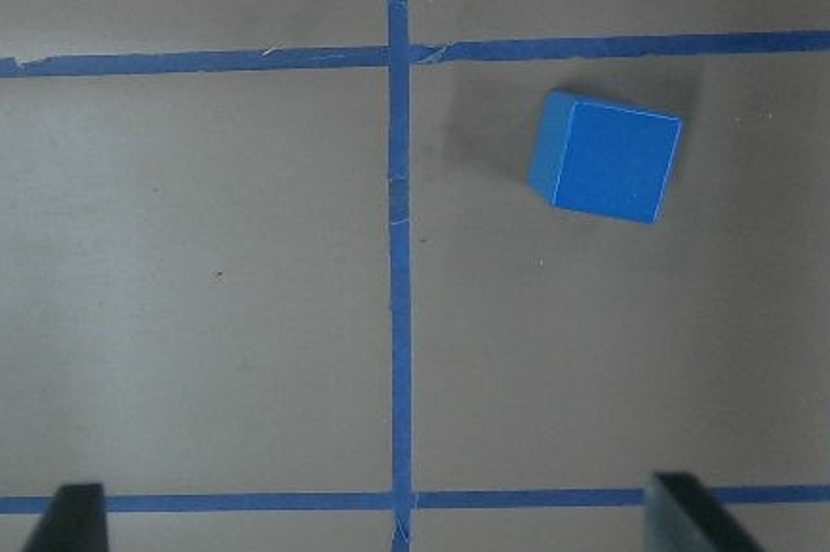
Input: Looking at a transparency of this image from the side where it reads correctly, is the blue block at (x=602, y=155) to the right or left?
Output: right
Input: Would pushing the blue block at (x=602, y=155) toward the gripper mean moving it leftward in the camera's view?
Output: yes
